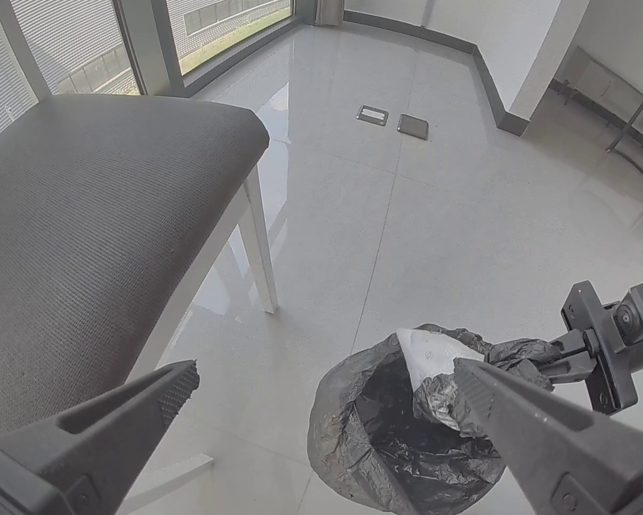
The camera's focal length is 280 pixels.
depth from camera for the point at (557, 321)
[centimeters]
roughly 63.9cm
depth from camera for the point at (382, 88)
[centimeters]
roughly 116.7cm
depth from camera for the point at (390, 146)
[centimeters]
roughly 93.1cm
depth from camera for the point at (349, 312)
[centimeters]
roughly 62.1cm
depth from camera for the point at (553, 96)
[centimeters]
roughly 152.6cm
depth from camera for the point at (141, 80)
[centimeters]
roughly 79.3cm
